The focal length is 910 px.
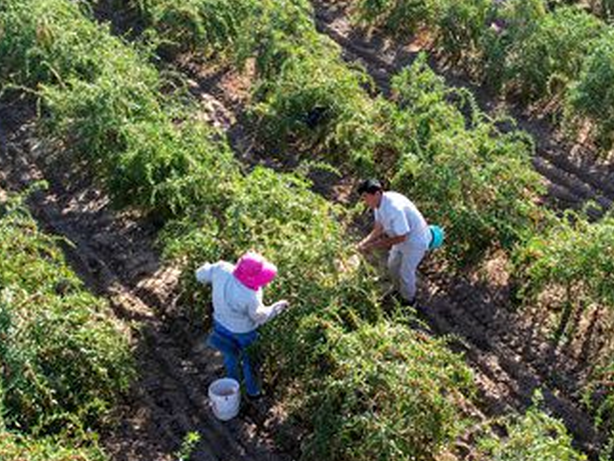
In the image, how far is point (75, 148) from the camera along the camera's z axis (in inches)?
411

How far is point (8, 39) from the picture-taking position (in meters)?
11.6

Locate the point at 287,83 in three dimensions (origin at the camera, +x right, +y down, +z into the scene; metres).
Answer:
(-0.21, -1.72, 10.63)

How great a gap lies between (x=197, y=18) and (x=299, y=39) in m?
1.38

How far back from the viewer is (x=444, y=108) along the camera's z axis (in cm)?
985

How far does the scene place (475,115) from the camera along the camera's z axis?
9.97 metres

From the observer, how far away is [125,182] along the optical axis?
968 centimetres

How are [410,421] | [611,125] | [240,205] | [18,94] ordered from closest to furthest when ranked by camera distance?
[410,421] < [240,205] < [611,125] < [18,94]

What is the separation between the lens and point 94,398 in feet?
25.6

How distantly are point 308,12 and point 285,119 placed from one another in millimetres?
2428

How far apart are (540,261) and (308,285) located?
2.15m

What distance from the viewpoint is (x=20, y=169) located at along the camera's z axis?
11.2 metres

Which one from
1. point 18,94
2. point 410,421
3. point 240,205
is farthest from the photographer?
point 18,94

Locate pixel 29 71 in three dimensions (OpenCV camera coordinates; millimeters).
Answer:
(-3287, -1923, 11352)

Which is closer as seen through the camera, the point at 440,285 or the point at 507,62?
the point at 440,285

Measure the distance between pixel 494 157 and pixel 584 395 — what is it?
2.56 meters

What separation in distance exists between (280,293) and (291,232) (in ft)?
1.99

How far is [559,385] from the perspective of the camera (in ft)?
26.9

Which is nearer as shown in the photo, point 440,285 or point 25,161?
point 440,285

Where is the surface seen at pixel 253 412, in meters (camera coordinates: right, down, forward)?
(-0.44, 1.57, 8.24)

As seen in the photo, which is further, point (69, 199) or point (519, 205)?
point (69, 199)

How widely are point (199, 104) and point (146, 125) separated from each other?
2.32m

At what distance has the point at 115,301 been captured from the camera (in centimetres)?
933
